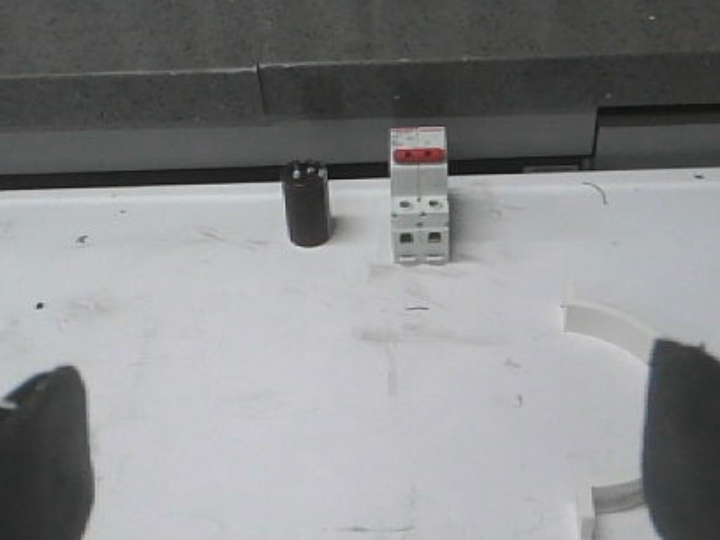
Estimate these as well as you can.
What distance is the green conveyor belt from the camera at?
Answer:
I don't see the green conveyor belt anywhere in the frame.
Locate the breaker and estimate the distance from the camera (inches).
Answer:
(418, 196), 20.7 inches
